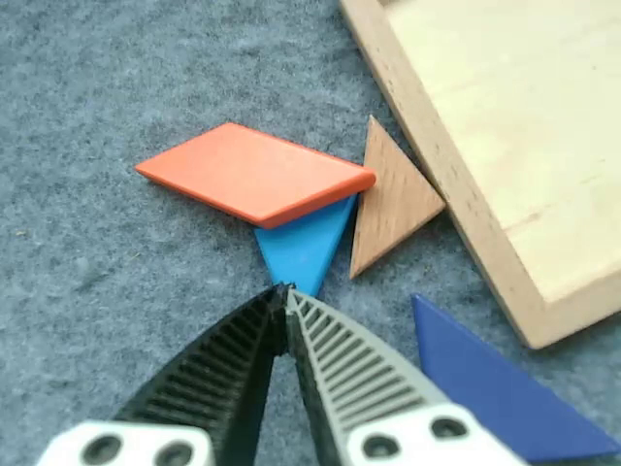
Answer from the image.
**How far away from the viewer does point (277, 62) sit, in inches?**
5.5

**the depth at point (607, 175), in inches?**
4.7

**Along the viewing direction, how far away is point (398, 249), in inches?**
5.1

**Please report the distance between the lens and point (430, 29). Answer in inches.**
5.1

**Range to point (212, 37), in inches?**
5.6

